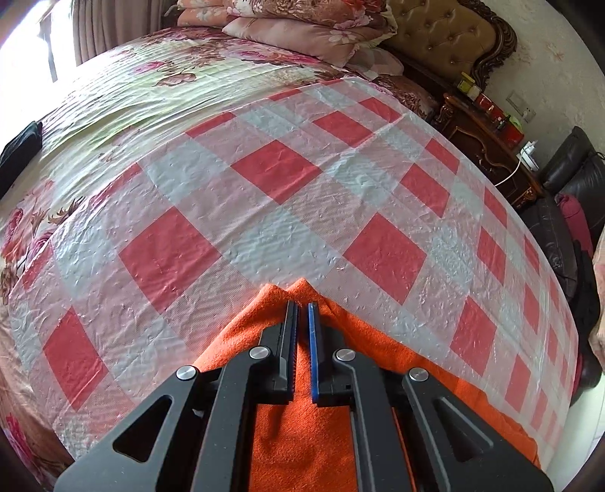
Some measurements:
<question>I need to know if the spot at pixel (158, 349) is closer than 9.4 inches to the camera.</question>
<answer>Yes.</answer>
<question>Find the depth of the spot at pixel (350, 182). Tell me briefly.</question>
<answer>7.8 inches, roughly.</answer>
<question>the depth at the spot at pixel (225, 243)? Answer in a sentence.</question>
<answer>That's 5.8 inches.</answer>
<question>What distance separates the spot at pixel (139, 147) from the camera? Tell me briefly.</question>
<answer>Around 12.4 inches.</answer>
